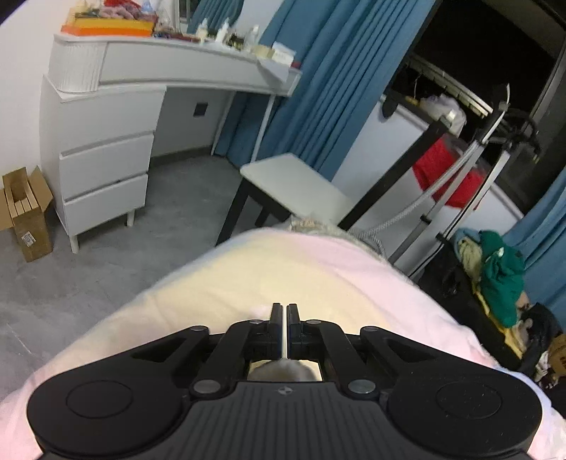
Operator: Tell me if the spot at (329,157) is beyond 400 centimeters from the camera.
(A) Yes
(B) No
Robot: (B)
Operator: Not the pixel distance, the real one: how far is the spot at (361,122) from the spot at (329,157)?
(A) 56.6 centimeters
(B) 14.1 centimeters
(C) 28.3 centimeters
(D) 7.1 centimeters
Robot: (C)
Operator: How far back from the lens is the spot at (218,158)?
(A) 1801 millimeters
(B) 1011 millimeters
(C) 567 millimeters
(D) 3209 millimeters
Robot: (A)
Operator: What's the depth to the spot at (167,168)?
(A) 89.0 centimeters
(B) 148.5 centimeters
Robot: (B)
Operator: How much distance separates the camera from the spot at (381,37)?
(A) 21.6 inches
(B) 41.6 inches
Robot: (B)
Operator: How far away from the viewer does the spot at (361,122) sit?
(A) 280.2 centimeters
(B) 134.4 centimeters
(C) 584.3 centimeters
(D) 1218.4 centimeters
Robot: (B)
